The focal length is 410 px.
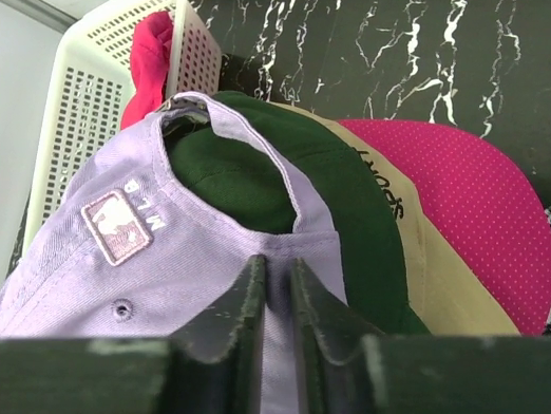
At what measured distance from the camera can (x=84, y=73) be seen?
595mm

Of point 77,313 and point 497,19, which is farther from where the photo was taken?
point 497,19

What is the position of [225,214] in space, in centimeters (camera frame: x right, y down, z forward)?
(-1.8, 0.3, 14.5)

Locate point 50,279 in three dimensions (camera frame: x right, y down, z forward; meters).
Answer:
(-0.079, 0.025, 0.145)

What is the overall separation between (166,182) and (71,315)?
56 millimetres

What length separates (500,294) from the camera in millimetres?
199

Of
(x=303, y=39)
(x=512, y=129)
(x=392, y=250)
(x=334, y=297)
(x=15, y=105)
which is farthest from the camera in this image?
(x=15, y=105)

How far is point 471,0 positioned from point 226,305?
381 millimetres

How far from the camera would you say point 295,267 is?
129 millimetres

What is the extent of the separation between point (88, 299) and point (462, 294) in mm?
162

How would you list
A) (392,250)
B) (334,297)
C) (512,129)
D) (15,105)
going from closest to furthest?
(334,297) → (392,250) → (512,129) → (15,105)

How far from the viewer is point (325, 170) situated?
179 millimetres

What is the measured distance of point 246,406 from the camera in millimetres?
76

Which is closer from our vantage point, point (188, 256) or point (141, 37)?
point (188, 256)

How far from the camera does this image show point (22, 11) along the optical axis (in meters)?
0.743

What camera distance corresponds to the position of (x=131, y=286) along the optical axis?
0.464 feet

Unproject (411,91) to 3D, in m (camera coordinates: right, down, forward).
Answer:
(0.124, -0.106, 0.376)

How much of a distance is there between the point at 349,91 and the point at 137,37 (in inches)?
8.44

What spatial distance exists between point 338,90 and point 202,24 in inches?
7.36

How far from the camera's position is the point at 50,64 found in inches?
31.37

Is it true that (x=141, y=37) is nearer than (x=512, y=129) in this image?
No

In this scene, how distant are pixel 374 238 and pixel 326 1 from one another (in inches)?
14.65

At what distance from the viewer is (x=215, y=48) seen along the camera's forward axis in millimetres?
515
